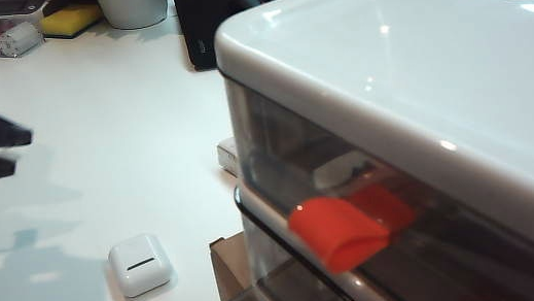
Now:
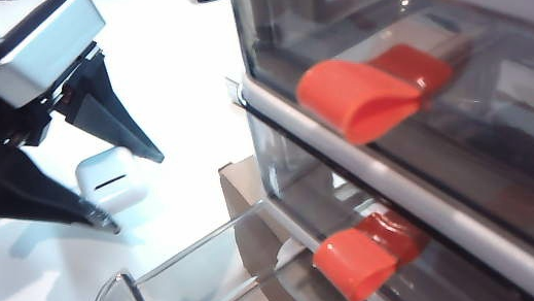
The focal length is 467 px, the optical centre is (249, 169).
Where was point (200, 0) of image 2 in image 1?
[196, 68]
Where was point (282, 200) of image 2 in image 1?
[269, 289]
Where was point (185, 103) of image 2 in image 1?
[179, 168]
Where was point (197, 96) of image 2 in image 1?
[190, 162]
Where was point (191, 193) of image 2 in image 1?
[181, 259]
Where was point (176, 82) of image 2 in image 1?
[171, 148]
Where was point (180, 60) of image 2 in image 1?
[176, 125]
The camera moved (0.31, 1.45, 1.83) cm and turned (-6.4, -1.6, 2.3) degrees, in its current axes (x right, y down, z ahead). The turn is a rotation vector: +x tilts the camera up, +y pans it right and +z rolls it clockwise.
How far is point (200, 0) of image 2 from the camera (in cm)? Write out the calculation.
In image 1: (196, 68)
Lens distortion: small
Corrected for the turn = (196, 68) rotated by (6.4, 1.6, -2.3) degrees = (203, 14)
Parallax in y = 14 - 0 = 14 px
Pixels from centre = 14 - 169 = -155 px
Depth = (focal length · move down - pixels from centre · move ahead) / parallax = (467 · 1.45 - (-155) · 1.83) / 14 = (677.15 - (-283.65)) / 14 = 960.8 / 14 = 68.6 cm
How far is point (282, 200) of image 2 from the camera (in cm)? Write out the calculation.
In image 1: (269, 289)
Lens distortion: small
Corrected for the turn = (269, 289) rotated by (6.4, 1.6, -2.3) degrees = (285, 234)
Parallax in y = 234 - 200 = 34 px
Pixels from centre = 234 - 169 = 65 px
Depth = (focal length · move down - pixels from centre · move ahead) / parallax = (467 · 1.45 - 65 · 1.83) / 34 = (677.15 - 118.95) / 34 = 558.2 / 34 = 16.4 cm
